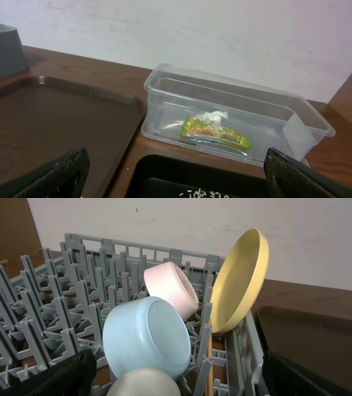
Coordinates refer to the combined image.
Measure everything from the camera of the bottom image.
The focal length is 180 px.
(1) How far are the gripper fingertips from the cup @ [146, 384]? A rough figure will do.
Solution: 0.06 m
